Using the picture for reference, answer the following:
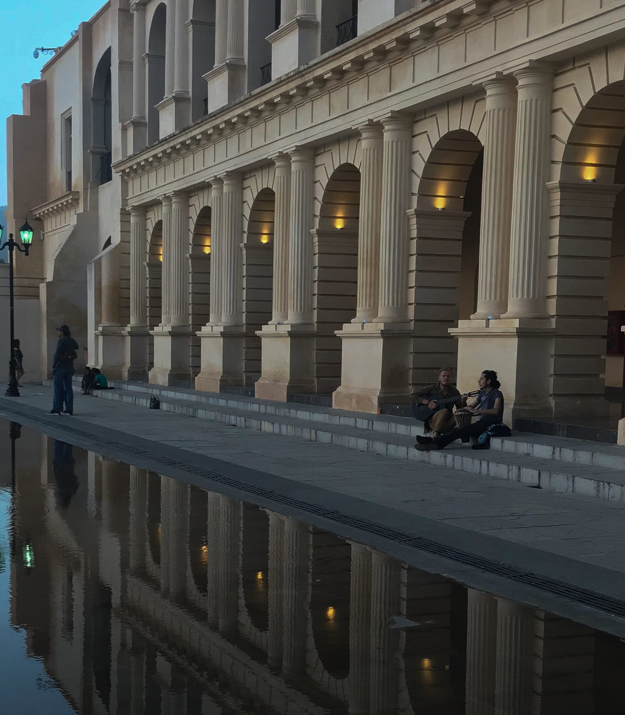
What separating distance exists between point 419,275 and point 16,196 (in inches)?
1033

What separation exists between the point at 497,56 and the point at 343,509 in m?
8.45

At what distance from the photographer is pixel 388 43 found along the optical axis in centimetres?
1713

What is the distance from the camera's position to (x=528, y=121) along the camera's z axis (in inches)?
571

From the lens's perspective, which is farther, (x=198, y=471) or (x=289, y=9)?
(x=289, y=9)

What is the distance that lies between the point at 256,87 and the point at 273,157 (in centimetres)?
240

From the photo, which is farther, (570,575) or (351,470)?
(351,470)

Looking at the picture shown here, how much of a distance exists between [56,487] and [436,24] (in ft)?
31.1

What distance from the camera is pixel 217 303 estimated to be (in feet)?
80.3

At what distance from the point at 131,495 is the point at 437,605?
15.6 ft

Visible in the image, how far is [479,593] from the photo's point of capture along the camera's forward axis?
21.1ft

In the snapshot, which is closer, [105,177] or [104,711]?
[104,711]

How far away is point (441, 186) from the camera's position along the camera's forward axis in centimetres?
1751

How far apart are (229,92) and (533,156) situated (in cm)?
1161

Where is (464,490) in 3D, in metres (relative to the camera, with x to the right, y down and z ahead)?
(1.55, 1.37, 10.60)

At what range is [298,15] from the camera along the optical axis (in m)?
20.8

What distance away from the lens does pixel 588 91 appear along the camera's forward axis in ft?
45.4

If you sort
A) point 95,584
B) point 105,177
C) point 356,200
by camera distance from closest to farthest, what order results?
point 95,584, point 356,200, point 105,177

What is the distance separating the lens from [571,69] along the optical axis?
14.1 meters

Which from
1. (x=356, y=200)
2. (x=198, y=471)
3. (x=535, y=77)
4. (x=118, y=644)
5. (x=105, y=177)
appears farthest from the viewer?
(x=105, y=177)

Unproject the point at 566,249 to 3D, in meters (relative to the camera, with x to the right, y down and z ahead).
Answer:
(3.50, -1.49, 14.42)

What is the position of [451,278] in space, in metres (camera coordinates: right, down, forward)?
(2.40, -1.37, 17.94)

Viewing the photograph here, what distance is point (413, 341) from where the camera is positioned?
17.7 m
